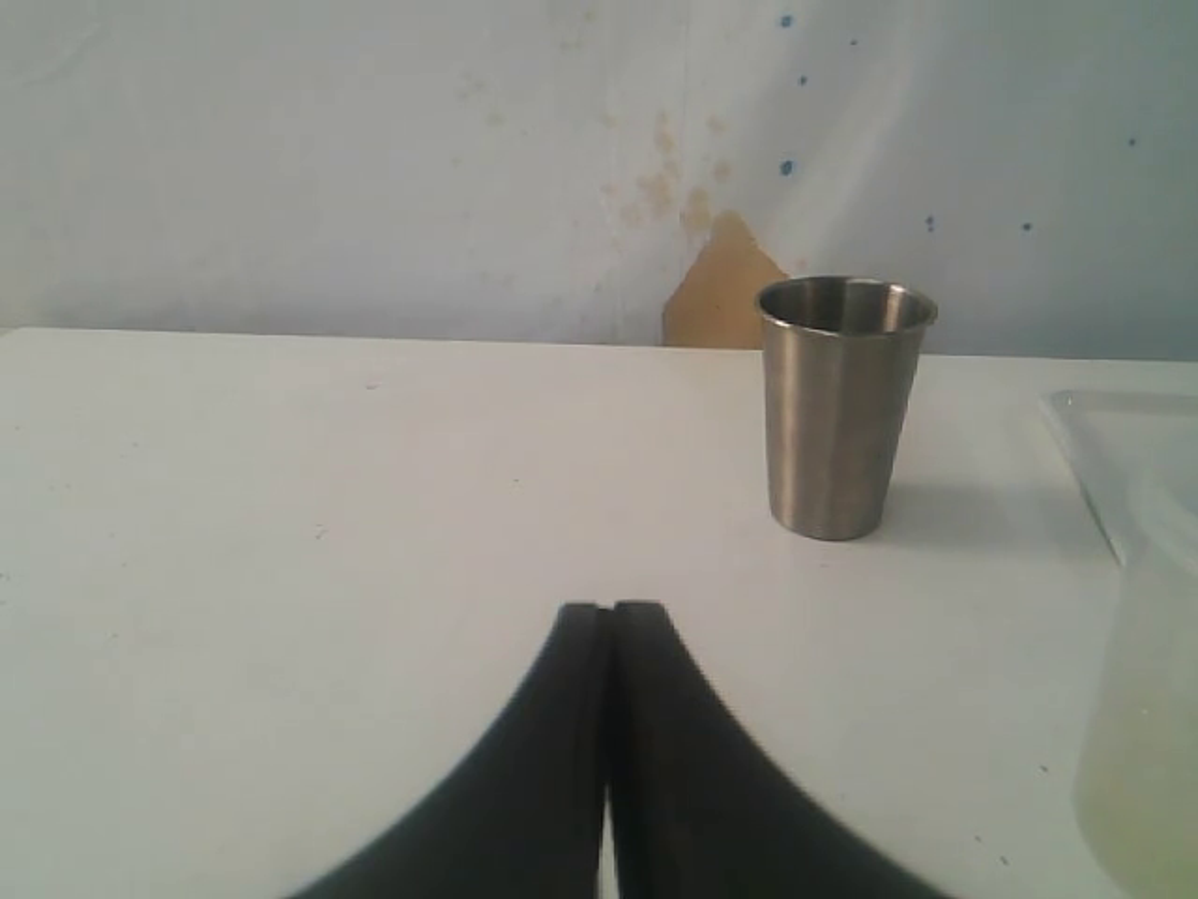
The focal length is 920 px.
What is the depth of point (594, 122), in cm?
68.7
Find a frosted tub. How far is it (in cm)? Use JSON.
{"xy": [1146, 751], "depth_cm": 27.9}
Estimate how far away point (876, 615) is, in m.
0.42
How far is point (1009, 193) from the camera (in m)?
0.69
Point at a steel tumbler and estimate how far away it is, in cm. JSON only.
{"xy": [843, 401], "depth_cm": 43.8}
